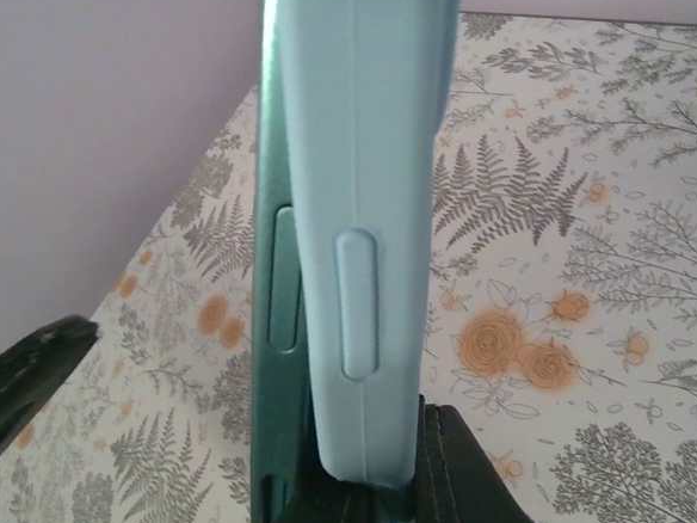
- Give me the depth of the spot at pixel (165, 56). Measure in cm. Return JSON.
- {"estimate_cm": 64.5}
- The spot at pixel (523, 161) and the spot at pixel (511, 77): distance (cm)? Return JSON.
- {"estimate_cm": 9.0}
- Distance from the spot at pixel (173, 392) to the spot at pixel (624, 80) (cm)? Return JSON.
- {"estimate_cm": 46.5}
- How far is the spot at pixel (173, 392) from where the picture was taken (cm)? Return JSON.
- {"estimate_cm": 49.7}
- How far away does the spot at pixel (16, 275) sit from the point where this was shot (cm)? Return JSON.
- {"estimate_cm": 63.9}
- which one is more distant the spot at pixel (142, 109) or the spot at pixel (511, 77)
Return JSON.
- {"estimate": "spot at pixel (142, 109)"}
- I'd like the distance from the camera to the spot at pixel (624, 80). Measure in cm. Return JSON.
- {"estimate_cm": 34.7}
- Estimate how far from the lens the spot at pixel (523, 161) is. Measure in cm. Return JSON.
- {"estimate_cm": 37.1}
